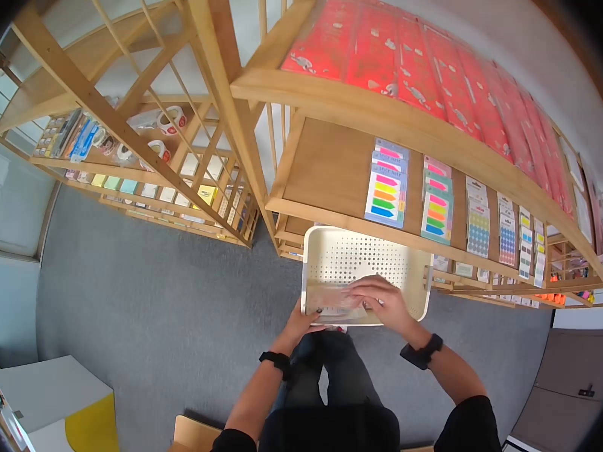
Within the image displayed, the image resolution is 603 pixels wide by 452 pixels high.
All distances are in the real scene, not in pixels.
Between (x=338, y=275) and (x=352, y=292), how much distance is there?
0.23 metres

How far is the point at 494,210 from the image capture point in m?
0.42

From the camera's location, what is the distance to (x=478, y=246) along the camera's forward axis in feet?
1.30

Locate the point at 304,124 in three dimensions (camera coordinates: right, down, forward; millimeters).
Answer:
(8, -198, 421)

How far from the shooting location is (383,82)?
13.6cm

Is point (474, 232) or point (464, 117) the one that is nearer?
point (464, 117)

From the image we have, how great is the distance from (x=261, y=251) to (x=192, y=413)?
1167 mm

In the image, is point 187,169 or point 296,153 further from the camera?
point 187,169

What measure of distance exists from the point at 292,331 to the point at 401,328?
0.25 m

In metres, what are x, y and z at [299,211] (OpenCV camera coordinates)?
(-0.003, -0.025, 0.387)

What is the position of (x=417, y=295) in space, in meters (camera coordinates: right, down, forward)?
(0.334, 0.193, 0.585)

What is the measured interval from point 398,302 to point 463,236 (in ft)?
0.66

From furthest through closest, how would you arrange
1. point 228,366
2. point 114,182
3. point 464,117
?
1. point 228,366
2. point 114,182
3. point 464,117

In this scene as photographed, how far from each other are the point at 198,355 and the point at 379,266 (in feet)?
3.63

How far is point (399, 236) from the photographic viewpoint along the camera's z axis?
39.3 centimetres

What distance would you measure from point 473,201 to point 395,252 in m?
0.29

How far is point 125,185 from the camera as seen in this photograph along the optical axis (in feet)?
2.07

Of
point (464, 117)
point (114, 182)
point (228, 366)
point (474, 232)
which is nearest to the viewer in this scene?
point (464, 117)

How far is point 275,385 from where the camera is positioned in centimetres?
37.2

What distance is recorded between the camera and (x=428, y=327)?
1263mm

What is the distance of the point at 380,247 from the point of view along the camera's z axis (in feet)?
2.11

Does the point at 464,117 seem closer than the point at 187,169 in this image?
Yes

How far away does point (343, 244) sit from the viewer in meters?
0.64
